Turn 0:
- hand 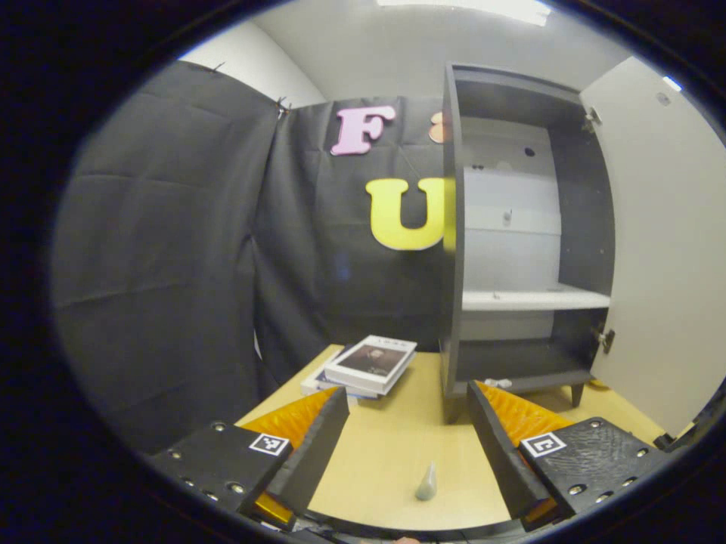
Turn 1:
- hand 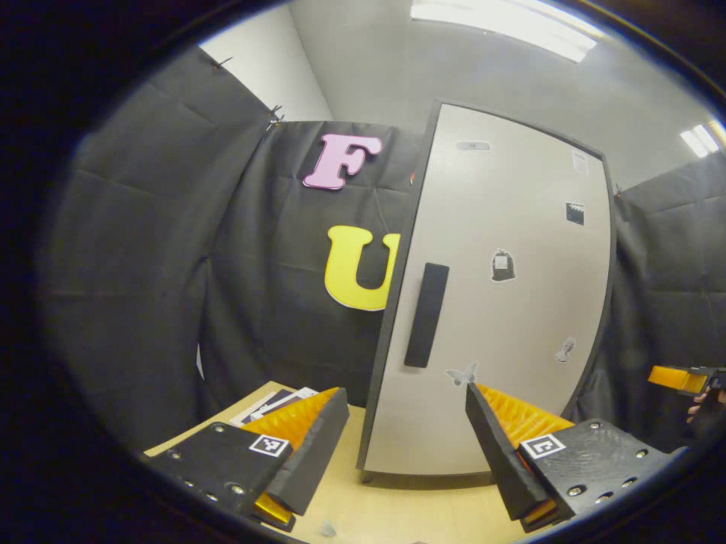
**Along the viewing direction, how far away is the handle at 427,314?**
31.2 cm

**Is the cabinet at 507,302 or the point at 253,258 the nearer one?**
The cabinet at 507,302

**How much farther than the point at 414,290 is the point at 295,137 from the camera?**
66.8 cm

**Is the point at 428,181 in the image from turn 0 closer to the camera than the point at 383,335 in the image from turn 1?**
Nope

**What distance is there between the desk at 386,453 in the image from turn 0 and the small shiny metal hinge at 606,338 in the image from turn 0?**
56.3 cm

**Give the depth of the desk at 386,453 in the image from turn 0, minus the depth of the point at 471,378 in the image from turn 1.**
6.3 cm

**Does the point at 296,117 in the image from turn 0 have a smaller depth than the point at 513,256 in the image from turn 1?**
Nope

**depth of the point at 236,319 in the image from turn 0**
86.2 cm

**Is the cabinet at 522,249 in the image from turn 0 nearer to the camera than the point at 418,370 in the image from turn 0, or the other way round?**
The cabinet at 522,249 in the image from turn 0

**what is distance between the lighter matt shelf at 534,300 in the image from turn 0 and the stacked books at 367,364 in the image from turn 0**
44.1 cm

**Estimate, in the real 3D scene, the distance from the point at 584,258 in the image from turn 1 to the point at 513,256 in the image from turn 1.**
15.5 cm

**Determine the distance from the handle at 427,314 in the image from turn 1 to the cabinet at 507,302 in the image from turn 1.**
12.4 cm

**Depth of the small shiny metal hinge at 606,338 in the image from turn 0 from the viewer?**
30.1 cm

